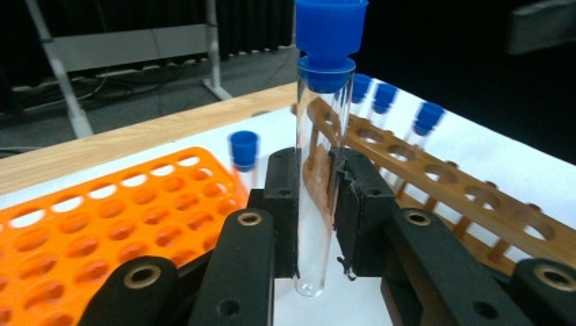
(1) The blue cap at 242,139: how long?
A. 4.1 centimeters B. 2.3 centimeters
Solution: B
(2) Tell me how far into the scene the blue-capped test tube at 386,91 sits, measured from the camera.
A. 37.6 centimeters B. 21.7 centimeters
Solution: B
(3) How wide does the blue cap at 242,139 measure? (in cm)
Solution: 1.5 centimeters.
